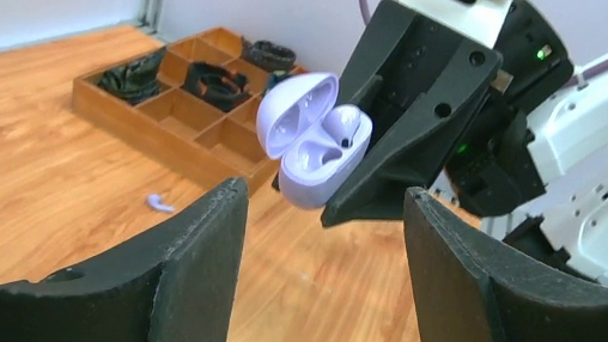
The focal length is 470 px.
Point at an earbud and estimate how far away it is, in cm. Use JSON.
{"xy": [342, 122], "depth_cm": 18.9}
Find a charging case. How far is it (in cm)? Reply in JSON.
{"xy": [315, 164], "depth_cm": 18.3}
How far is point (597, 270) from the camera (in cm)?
42.8
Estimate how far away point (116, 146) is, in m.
0.578
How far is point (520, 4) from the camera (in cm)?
30.1
